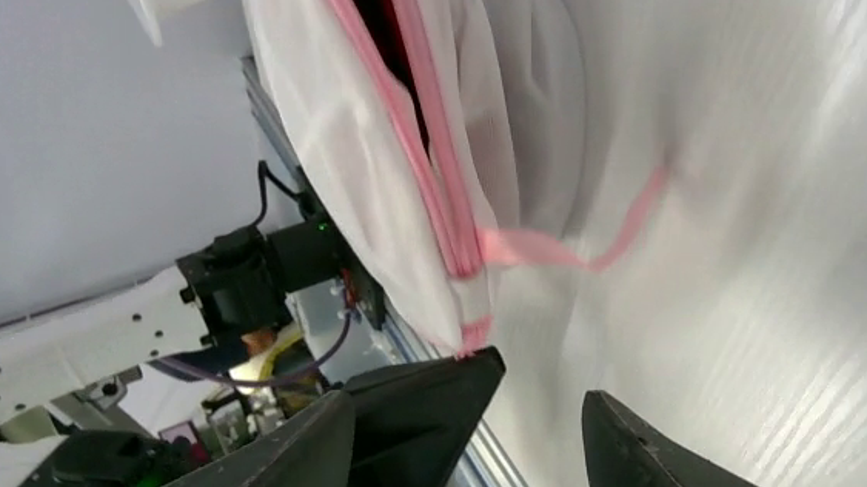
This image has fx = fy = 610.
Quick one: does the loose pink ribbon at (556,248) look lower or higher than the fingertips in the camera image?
Higher.
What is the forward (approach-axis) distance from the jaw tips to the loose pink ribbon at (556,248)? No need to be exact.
4 inches.
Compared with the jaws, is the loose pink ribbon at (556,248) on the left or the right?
Right.
